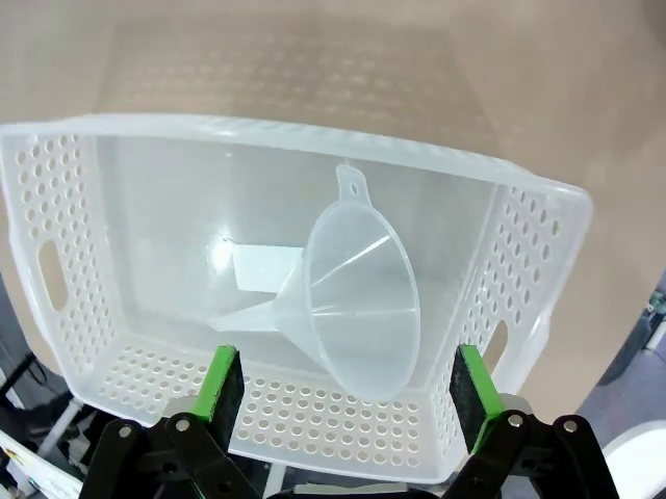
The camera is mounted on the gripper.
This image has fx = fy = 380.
- What's the depth of the white paper slip located at (265, 268) in this frame, in millimeters?
- 241 millimetres.
- Determine whether the spot at pixel (162, 406) or the spot at pixel (53, 197) is closer to the camera.
- The spot at pixel (53, 197).
- From this vantage point, how far off is the spot at pixel (213, 427), in millimeters?
- 97 millimetres.
- Depth of the spot at pixel (244, 348) from the viewer, in millimeters?
- 280 millimetres.
- whether the spot at pixel (180, 325) is farther from the viewer than the spot at pixel (105, 432)
- Yes.
- distance the white paper slip located at (265, 268) and the spot at pixel (162, 406)
Give it in millimeters.
- 131 millimetres.
- Is the spot at pixel (504, 253) in excess of 100 millimetres from the lens?
- Yes.
